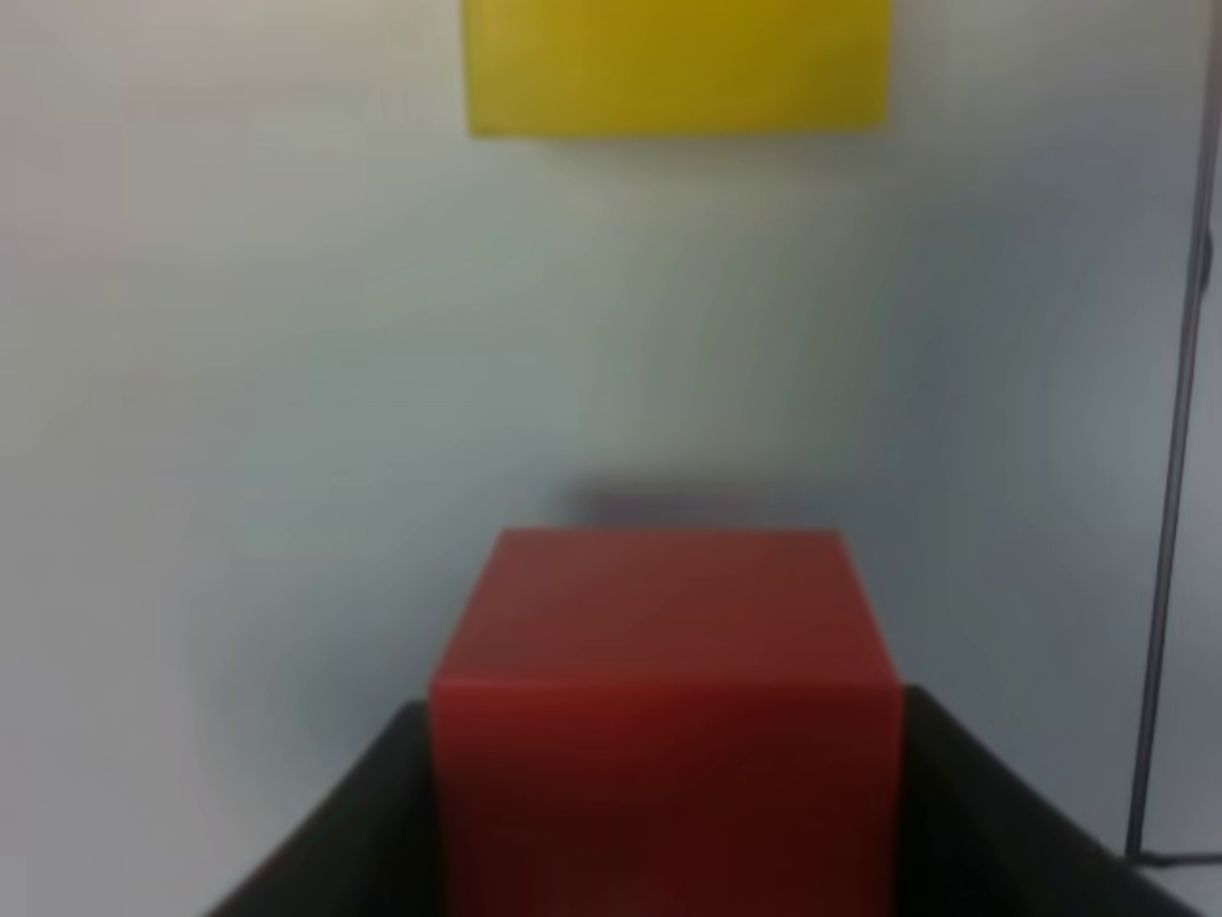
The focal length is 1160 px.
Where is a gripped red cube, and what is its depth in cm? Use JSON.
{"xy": [669, 707], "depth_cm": 10.4}
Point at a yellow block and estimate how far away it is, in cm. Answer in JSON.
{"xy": [558, 67], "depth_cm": 11.2}
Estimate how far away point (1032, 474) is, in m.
0.154
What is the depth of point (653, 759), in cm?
10.5
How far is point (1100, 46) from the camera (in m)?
0.140
